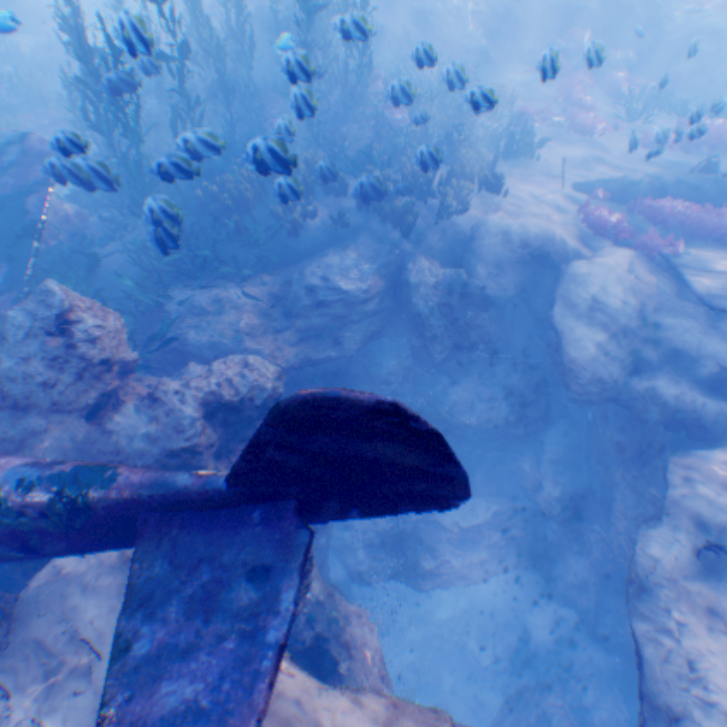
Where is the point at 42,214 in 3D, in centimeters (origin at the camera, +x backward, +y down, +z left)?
(-952, -250, 524)

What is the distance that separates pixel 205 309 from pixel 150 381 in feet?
6.07

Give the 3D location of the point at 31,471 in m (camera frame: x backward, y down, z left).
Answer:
(-5.44, 0.95, 2.98)

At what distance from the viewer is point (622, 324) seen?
1083 cm

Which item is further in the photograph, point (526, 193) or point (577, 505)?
point (526, 193)

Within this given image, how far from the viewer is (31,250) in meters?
9.20

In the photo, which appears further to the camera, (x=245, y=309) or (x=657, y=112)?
(x=657, y=112)

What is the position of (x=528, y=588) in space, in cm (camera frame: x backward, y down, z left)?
(-1703, 684, -511)

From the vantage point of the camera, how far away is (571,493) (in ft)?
42.1

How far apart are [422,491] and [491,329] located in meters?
8.67

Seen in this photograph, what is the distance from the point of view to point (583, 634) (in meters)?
15.1

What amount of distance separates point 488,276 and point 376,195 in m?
3.35

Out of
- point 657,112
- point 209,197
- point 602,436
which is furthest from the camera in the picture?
point 657,112

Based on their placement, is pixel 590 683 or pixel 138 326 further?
pixel 590 683

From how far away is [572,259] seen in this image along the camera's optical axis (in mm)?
12115

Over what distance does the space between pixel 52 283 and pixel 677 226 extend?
13.5 meters

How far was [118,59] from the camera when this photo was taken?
9.87 meters

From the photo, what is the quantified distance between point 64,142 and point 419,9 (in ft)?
65.3

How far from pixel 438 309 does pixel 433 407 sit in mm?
2573

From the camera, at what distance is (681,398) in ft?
32.8

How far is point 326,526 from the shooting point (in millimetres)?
11563

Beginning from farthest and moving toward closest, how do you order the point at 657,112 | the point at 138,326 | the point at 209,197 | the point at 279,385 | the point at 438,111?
the point at 657,112 > the point at 438,111 > the point at 209,197 > the point at 138,326 > the point at 279,385

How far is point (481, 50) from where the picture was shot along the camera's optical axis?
2114 centimetres
